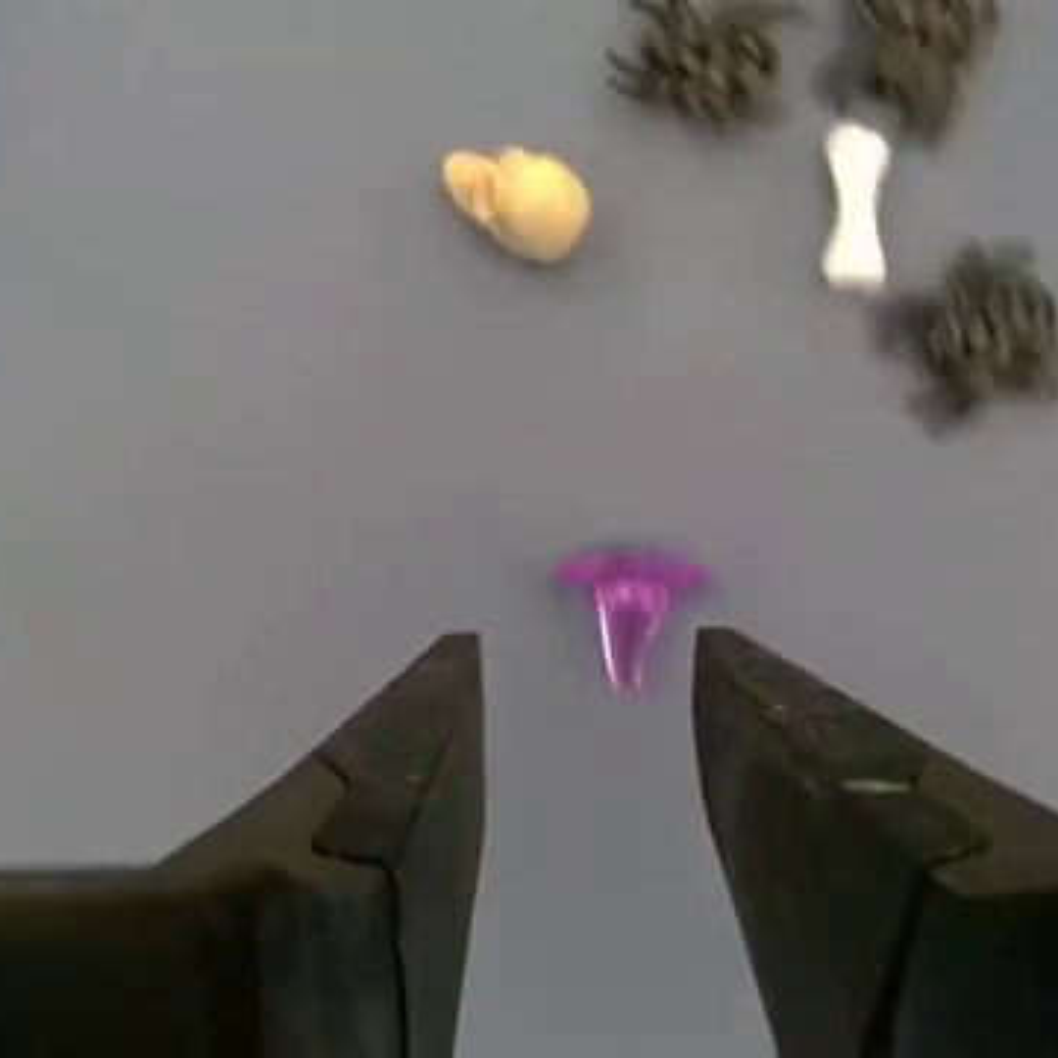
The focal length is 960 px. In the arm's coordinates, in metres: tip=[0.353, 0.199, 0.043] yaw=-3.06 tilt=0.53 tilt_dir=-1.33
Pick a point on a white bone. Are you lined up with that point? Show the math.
White bone: pixel (856, 145)
Going straight down, the gripper lands at: (589, 685)
Error right in the picture ≈ 0.044 m
Error up in the picture ≈ 0.086 m
Picture right, in the arm's axes = (cos(yaw), sin(yaw)) = (cos(-3.06), sin(-3.06)) = (-0.997, -0.082)
Picture up, in the arm's axes = (-sin(yaw), cos(yaw)) = (0.082, -0.997)
Move = error right * picture right + error up * picture up = 0.044 * (-0.997, -0.082) + 0.086 * (0.082, -0.997) = (-0.037, -0.089) m
Target = tip + move = (0.353, 0.199) + (-0.037, -0.089) = (0.316, 0.110) m
Distance to move = sqrt((-0.037)^2 + (-0.089)^2) = 0.096 m
Lined up (within 0.02 m)? 0.096 >= 0.02, so no
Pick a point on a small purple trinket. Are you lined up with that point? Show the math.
Small purple trinket: pixel (633, 577)
Going straight down, the gripper lands at: (589, 685)
Error right in the picture ≈ 0.007 m
Error up in the picture ≈ 0.016 m
Picture right, in the arm's axes = (cos(yaw), sin(yaw)) = (cos(-3.06), sin(-3.06)) = (-0.997, -0.082)
Picture up, in the arm's axes = (-sin(yaw), cos(yaw)) = (0.082, -0.997)
Move = error right * picture right + error up * picture up = 0.007 * (-0.997, -0.082) + 0.016 * (0.082, -0.997) = (-0.006, -0.017) m
Target = tip + move = (0.353, 0.199) + (-0.006, -0.017) = (0.347, 0.182) m
Distance to move = sqrt((-0.006)^2 + (-0.017)^2) = 0.018 m
Lined up (within 0.02 m)? 0.018 < 0.02, so yes
